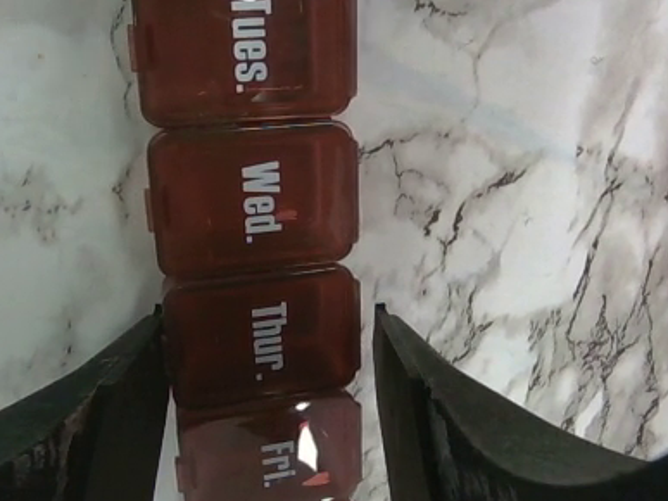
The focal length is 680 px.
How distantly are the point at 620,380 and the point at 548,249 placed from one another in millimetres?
50

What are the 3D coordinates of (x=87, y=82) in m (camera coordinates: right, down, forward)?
(-0.049, -0.034, 0.133)

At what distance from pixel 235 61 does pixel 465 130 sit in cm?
6.3

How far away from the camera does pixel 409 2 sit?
0.146 meters

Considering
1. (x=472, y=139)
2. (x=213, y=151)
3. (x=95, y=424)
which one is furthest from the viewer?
(x=472, y=139)

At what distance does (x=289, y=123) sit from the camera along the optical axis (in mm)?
126

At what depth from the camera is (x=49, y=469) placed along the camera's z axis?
0.076 m

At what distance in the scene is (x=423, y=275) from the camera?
167 millimetres

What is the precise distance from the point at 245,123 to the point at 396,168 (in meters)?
0.046

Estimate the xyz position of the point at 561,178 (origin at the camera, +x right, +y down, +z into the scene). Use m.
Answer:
(0.056, -0.018, 0.170)

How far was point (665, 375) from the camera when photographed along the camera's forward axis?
20.0 centimetres

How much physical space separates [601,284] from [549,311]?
1.6cm

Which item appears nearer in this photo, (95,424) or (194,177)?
(95,424)

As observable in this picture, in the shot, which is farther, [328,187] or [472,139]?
[472,139]

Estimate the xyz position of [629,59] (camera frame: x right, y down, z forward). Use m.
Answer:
(0.071, -0.046, 0.165)

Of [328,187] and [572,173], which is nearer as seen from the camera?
[328,187]

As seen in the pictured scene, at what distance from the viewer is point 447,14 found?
149mm

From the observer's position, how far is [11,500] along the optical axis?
0.066m

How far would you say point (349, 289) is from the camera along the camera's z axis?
138mm

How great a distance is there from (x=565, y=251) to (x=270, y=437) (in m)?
0.090

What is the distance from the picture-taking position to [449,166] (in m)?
0.160

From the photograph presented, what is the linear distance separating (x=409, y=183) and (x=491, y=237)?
0.026m

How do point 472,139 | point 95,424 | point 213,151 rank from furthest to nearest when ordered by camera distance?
1. point 472,139
2. point 213,151
3. point 95,424
